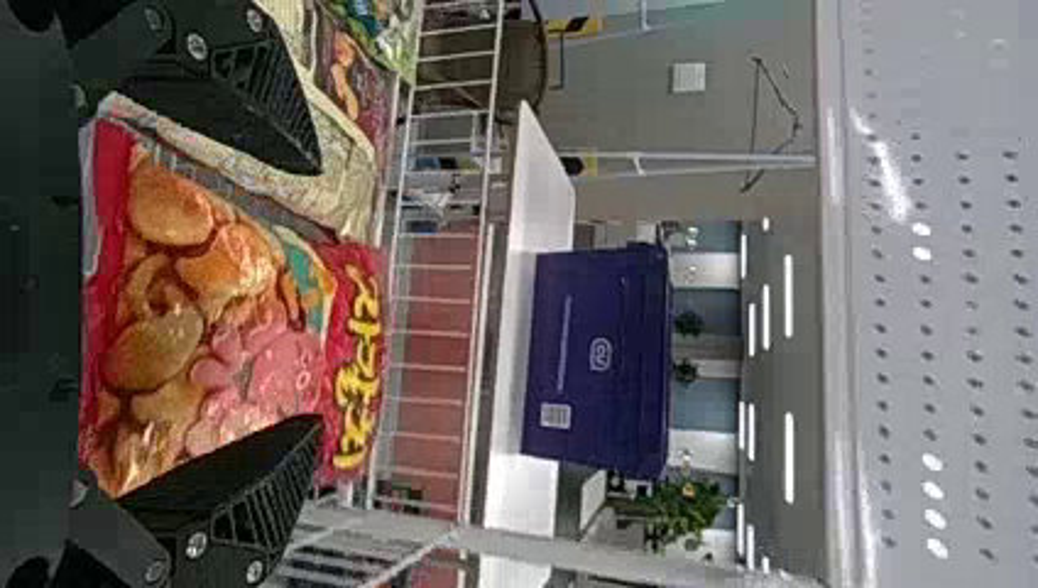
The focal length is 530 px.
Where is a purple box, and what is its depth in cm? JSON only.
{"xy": [596, 415], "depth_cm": 119.9}
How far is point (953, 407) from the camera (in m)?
0.324
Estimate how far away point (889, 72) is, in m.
0.365
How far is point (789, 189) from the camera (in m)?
2.214
